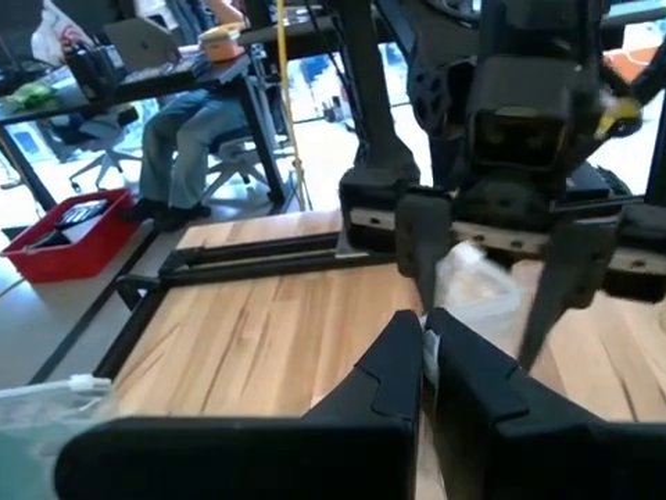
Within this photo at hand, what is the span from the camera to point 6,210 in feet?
10.973

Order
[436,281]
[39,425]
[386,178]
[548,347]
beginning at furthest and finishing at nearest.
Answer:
[548,347] → [39,425] → [386,178] → [436,281]

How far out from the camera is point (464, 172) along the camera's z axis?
0.245 metres

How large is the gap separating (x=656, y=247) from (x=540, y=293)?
65 millimetres

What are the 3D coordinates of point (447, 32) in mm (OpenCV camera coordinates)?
(93, -176, 358)

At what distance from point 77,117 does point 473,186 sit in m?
3.466

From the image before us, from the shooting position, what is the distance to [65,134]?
315.3cm

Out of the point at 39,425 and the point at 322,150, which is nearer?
the point at 39,425

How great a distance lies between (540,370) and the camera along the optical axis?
45.2 cm

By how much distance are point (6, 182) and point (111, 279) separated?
6.715 feet

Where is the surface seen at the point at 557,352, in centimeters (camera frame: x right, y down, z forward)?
(24.2, 11.0, 46.4)

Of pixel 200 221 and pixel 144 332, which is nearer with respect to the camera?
pixel 144 332

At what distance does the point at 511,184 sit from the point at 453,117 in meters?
0.109

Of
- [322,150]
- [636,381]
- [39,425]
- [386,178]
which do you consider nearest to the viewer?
[386,178]

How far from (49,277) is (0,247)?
2.589 ft

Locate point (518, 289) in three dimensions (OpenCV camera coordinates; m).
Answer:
(0.083, 0.018, 0.194)

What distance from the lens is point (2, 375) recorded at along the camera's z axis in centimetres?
190.5

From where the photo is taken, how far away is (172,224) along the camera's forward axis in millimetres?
2613

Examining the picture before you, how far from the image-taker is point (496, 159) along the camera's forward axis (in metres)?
0.231

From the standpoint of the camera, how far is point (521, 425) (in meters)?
0.054

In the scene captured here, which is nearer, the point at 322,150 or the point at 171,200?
the point at 171,200

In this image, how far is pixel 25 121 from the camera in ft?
7.005

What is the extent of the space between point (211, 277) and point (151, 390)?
0.207 meters
